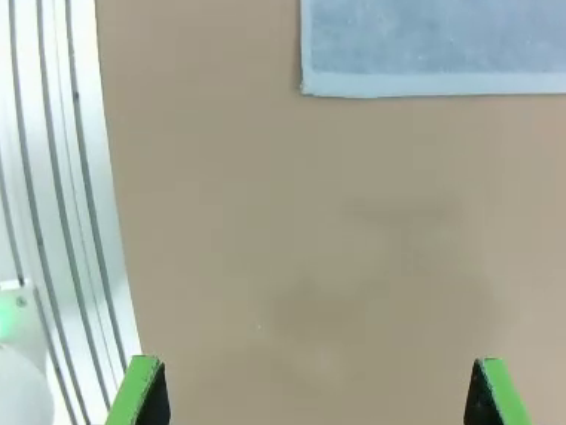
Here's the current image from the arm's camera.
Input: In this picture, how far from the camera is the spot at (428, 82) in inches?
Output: 16.2
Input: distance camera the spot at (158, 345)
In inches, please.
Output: 16.1
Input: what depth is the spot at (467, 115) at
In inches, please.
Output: 16.7
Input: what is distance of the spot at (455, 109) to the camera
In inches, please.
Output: 16.6
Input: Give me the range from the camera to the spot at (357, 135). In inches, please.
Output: 16.1
